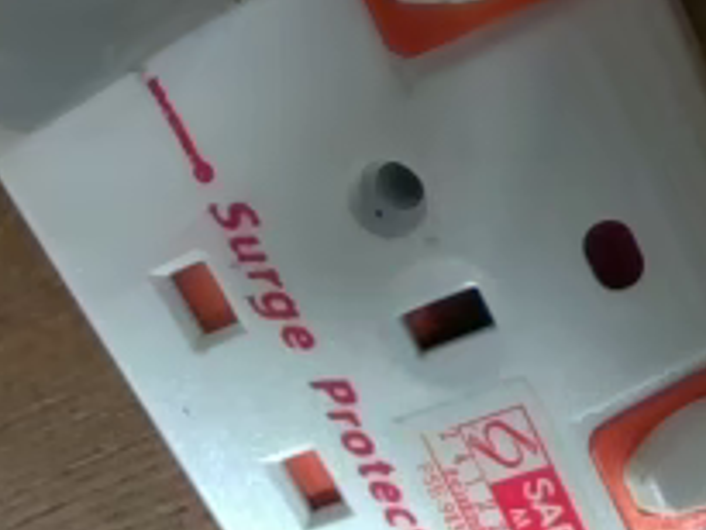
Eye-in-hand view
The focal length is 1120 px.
(1) Point 631,445 and point 60,149: distance in cm? Round it. Format: JSON
Solution: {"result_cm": 6}
(2) Compute the depth of point 187,500 in camera coordinates. Give it in cm. Round it. Format: JSON
Solution: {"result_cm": 16}
(3) What's the depth of point 346,294 in this frame in cm? Round it. Format: JSON
Solution: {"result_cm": 11}
(4) I want to know how far point 60,149 is from the camera. Give it in cm. Round it. Format: JSON
Solution: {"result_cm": 11}
(5) Depth estimate for point 556,201, please. Give it in cm. Round it. Format: JSON
Solution: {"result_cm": 10}
(6) In this picture, how far from the camera is point 105,160 in cm? Round it. Format: JSON
Solution: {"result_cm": 11}
(7) If I'm looking through this camera, how far away is point 631,445 in cm? Round it. Format: JSON
Solution: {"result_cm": 11}
(8) distance from camera to point 266,184 in cm? Round it. Format: JSON
Solution: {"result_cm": 11}
